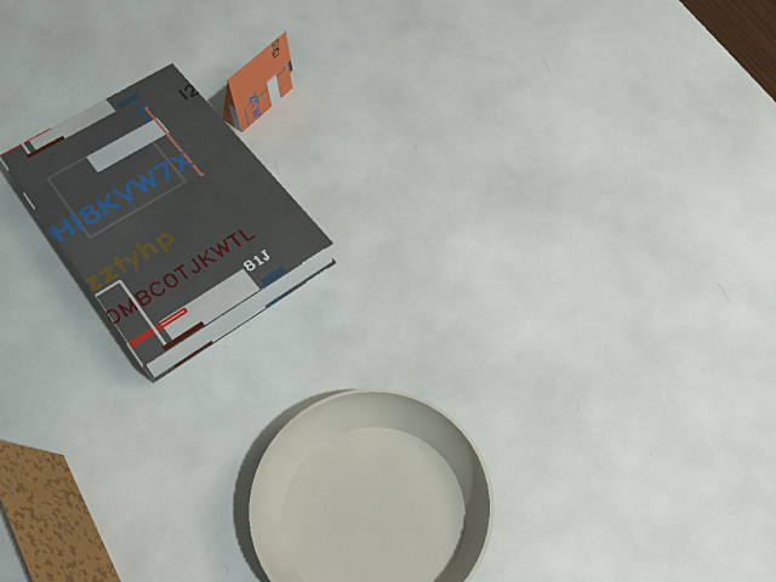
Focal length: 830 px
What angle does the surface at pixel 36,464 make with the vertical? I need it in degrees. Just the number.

18

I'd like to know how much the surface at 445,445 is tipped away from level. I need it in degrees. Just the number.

60

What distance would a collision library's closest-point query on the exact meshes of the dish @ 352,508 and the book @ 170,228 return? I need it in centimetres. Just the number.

8

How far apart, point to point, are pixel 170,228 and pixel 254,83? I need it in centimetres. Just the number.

12

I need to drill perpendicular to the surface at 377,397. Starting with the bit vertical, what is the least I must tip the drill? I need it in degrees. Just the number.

72

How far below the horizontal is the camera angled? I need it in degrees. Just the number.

60

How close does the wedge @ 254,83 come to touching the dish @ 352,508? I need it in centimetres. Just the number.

22

